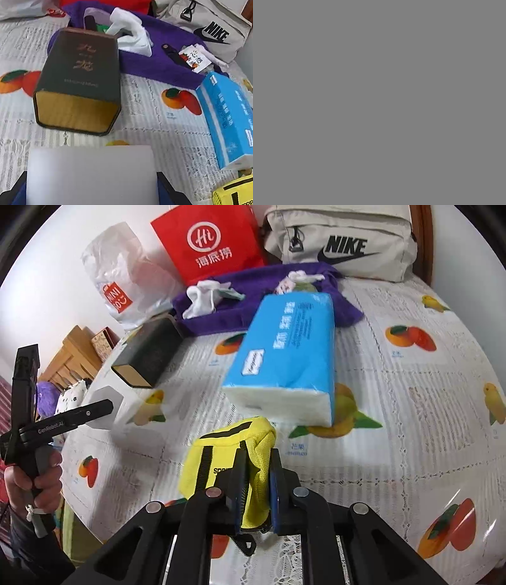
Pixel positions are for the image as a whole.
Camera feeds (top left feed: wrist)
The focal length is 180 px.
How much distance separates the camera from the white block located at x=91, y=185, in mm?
92 mm.
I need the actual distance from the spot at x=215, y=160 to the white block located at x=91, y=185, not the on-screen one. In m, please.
0.220 m.
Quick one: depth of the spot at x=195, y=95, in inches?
12.6 in.
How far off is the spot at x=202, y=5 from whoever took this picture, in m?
0.405 m.
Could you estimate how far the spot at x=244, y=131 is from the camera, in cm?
21.3 cm.
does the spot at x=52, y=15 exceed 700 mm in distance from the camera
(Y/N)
N.
